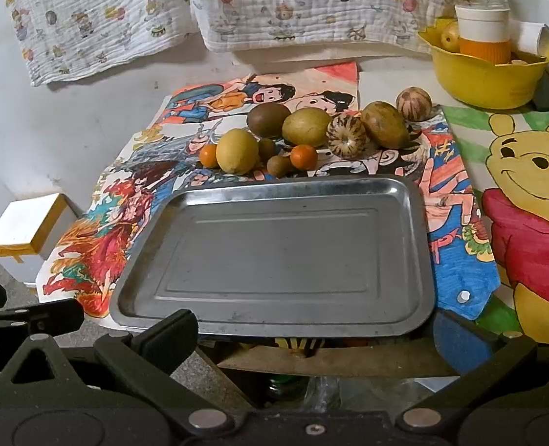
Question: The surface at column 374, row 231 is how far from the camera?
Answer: About 0.350 m from the camera.

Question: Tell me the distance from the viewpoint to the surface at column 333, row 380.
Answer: Looks like 0.734 m.

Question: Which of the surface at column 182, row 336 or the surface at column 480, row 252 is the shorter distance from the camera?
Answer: The surface at column 182, row 336, it seems.

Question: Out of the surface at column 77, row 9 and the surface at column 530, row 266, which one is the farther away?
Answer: the surface at column 77, row 9

